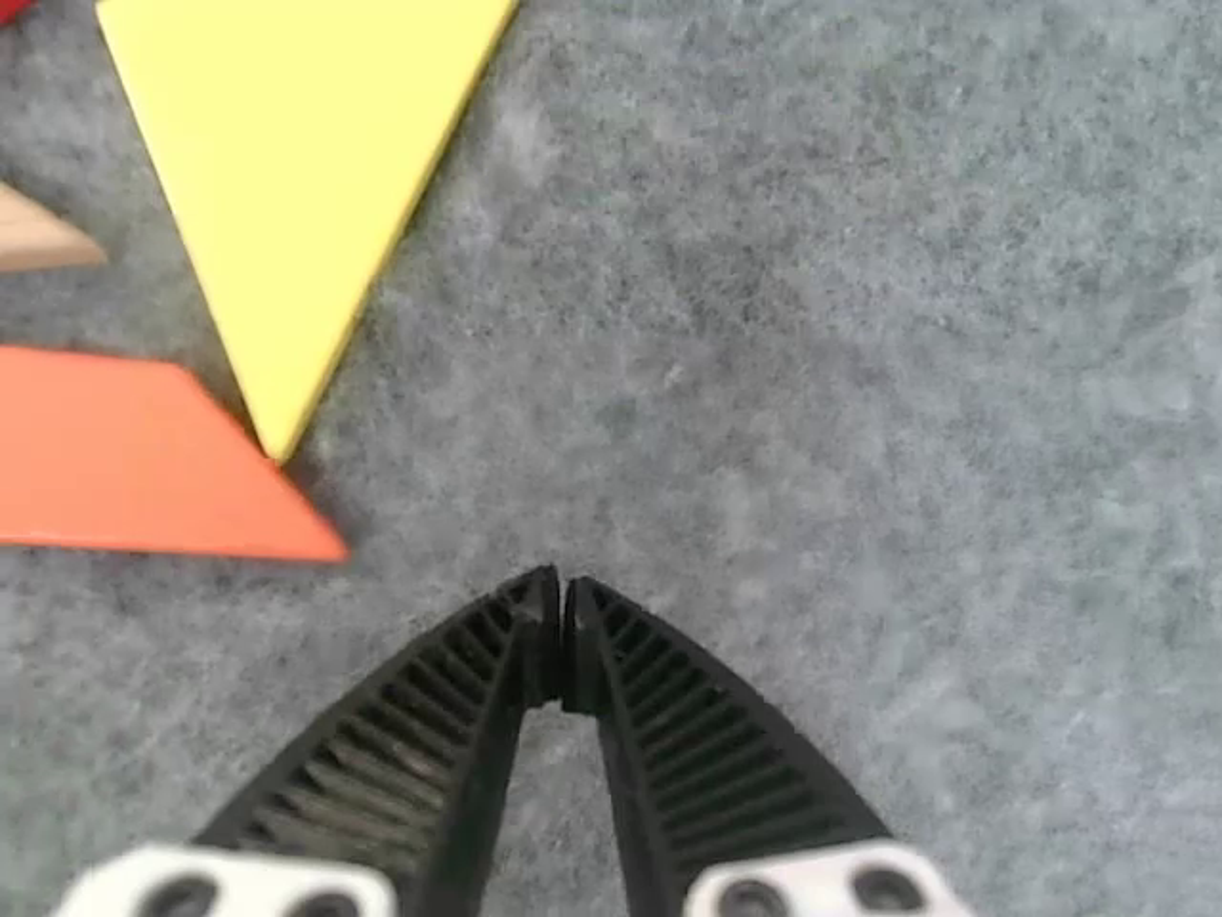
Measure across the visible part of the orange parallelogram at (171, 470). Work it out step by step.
True size ≈ 2.5 cm
Opposite edges: (167, 551), (178, 366)
Size in the image = sqrt((178 - 167)^2 + (551 - 366)^2) = 185 px
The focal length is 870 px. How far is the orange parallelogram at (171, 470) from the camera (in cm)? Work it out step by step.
Distance = focal length * true size / size in the image = 870 * 2.5 / 185 = 11.8 cm
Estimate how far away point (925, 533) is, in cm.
16.1
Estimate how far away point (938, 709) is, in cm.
16.3
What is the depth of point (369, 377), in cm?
13.4
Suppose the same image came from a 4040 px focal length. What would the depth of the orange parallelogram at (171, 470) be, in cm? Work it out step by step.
Distance = focal length * true size / size in the image = 4040 * 2.5 / 185 = 54.6 cm
